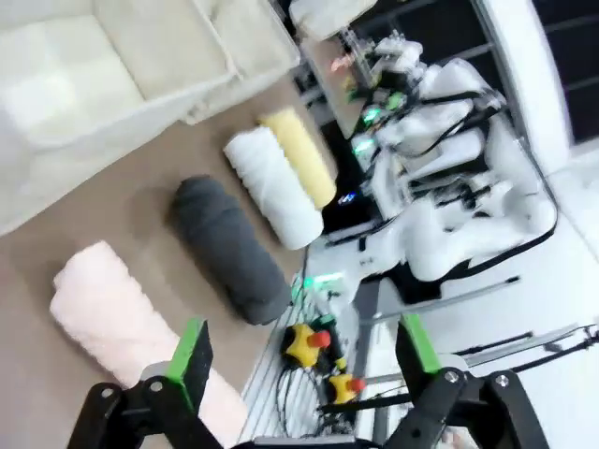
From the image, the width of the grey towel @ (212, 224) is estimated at 6.9 cm.
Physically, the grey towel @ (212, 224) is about 20.2 cm in length.
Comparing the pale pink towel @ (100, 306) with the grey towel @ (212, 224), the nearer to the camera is the pale pink towel.
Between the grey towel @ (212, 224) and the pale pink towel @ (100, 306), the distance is 17.3 cm.
